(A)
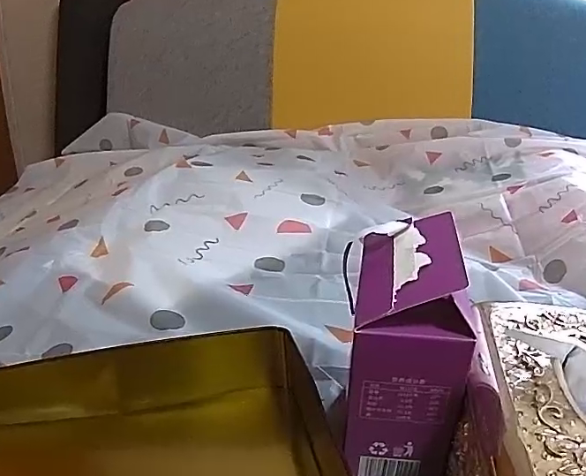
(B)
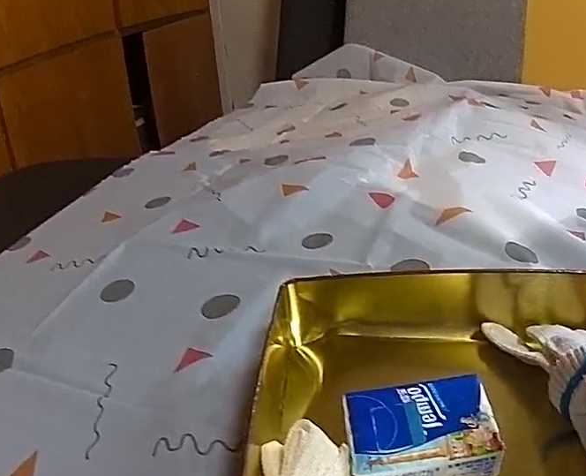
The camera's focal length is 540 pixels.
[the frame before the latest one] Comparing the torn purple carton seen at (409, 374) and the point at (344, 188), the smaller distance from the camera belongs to the torn purple carton seen at (409, 374).
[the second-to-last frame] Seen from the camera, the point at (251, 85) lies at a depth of 105.0 cm.
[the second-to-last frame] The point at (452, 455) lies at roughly 26.2 cm from the camera.
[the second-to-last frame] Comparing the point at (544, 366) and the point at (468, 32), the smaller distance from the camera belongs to the point at (544, 366).
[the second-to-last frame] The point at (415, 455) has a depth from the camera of 27.1 cm.
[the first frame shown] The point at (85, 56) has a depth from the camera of 117.3 cm.
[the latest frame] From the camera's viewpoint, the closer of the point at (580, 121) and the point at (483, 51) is the point at (580, 121).
